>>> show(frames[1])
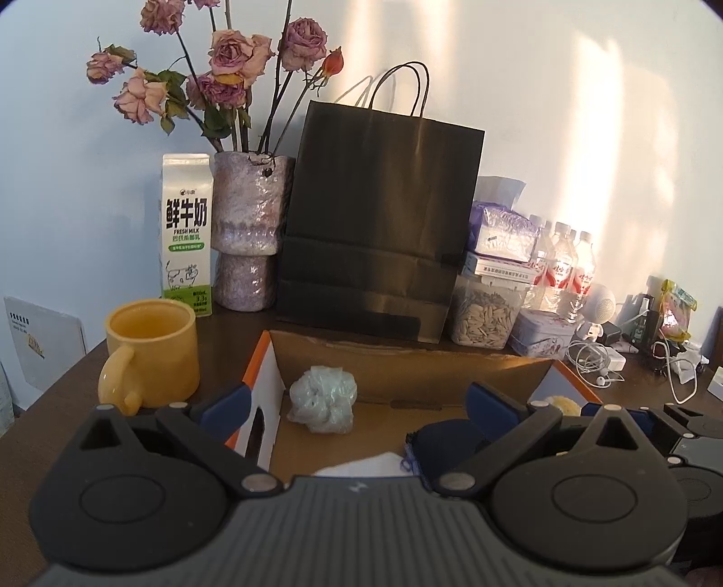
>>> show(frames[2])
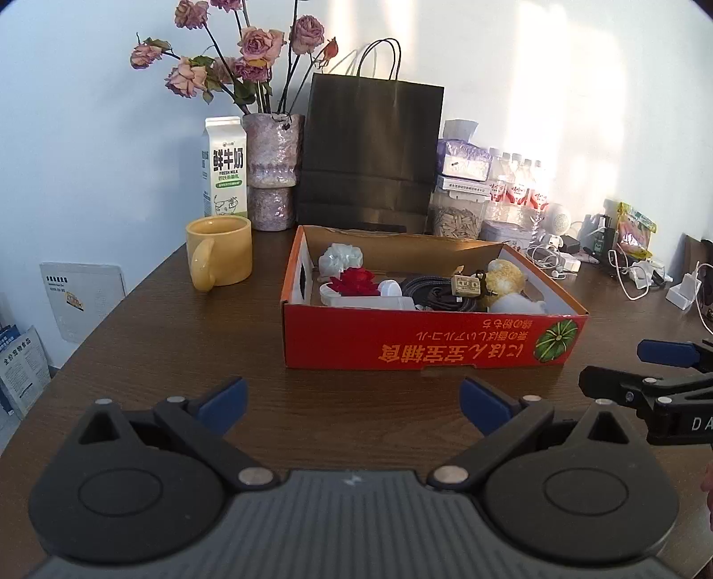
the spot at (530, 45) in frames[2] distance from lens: 21 inches
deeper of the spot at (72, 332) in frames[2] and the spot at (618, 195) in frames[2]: the spot at (72, 332) in frames[2]
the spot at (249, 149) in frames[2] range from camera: 22 inches
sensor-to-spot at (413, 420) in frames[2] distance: 10 inches
